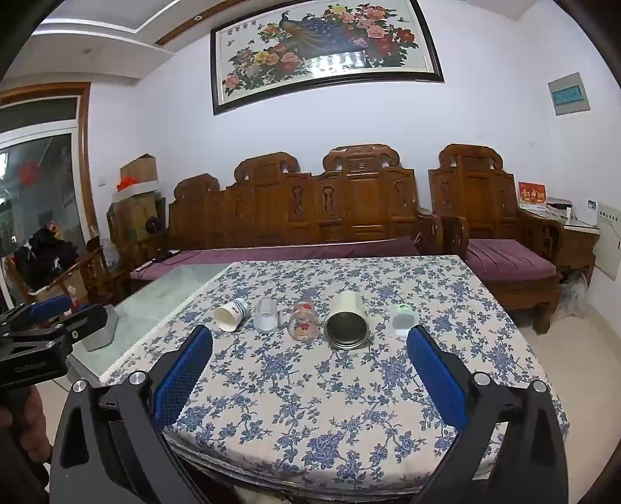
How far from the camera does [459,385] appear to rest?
2.52 inches

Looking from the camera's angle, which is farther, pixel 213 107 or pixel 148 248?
pixel 148 248

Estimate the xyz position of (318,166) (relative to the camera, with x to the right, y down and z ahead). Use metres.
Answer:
(0.067, -0.667, 1.598)

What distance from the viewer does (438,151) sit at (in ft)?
4.389

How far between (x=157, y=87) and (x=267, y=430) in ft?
9.594

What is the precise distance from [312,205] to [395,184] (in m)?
0.584

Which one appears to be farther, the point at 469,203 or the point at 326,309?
the point at 469,203

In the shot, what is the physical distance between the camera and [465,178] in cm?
129.6

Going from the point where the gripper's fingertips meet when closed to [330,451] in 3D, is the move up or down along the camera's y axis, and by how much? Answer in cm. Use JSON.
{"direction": "down", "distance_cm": 23.1}

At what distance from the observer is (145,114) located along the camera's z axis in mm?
1768

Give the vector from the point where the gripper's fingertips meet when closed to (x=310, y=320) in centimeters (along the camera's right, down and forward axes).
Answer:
(0.1, 9.2, 38.4)

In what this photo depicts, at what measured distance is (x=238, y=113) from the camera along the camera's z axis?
1.590 metres

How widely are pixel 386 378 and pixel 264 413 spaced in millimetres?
221

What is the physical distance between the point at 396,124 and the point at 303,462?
175.4 cm

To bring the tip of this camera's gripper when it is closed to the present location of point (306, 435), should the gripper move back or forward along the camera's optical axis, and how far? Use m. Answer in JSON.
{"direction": "forward", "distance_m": 0.158}

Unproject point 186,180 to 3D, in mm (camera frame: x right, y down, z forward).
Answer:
(-1115, -731, 1880)

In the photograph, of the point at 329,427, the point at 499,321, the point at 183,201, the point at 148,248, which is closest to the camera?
the point at 329,427

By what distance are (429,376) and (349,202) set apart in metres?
1.552

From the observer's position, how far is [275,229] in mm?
1720

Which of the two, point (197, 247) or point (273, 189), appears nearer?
point (273, 189)

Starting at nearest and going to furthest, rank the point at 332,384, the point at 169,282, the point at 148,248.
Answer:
the point at 332,384, the point at 169,282, the point at 148,248

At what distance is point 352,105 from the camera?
4.552ft

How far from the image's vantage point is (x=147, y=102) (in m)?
1.711

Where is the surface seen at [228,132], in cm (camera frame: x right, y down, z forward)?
(-65.5, -104.7, 166.7)

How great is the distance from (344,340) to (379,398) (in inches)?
6.21

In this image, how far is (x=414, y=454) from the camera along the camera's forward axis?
223mm

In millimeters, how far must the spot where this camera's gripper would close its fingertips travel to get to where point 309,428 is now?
277
